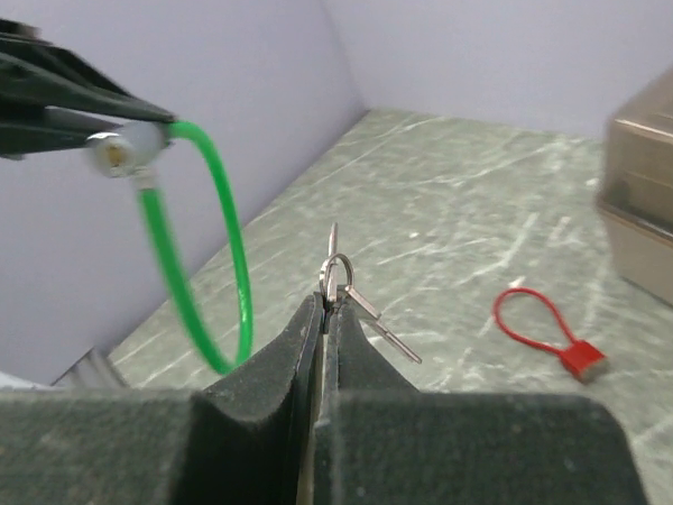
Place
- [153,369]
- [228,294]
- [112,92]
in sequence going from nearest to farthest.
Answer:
[112,92]
[153,369]
[228,294]

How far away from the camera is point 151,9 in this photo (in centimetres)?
73.1

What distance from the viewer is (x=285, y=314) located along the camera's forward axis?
2.338 ft

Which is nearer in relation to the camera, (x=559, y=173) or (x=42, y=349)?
(x=559, y=173)

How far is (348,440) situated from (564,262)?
2.024ft

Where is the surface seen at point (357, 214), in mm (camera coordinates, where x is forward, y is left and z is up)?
(804, -34, 62)

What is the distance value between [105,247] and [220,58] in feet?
1.201

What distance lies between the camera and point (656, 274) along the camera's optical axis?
476 millimetres

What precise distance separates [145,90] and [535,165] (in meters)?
0.609

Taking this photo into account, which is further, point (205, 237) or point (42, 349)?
point (205, 237)

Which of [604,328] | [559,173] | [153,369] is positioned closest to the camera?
[604,328]

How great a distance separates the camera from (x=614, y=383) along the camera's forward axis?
1.535 feet

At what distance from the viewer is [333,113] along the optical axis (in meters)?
1.016

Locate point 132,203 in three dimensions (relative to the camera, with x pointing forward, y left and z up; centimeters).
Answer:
(80.0, 33.3, 8.0)

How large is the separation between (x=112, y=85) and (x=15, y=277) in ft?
1.849

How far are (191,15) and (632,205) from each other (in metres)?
0.687

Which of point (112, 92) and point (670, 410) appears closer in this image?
point (112, 92)

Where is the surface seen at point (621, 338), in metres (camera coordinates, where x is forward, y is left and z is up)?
(0.493, -0.294, -0.088)

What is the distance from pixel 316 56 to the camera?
946mm

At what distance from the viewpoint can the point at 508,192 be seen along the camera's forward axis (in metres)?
0.700

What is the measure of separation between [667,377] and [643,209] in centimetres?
16.1

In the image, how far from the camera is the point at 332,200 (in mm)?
857

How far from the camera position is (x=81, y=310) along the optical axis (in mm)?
797
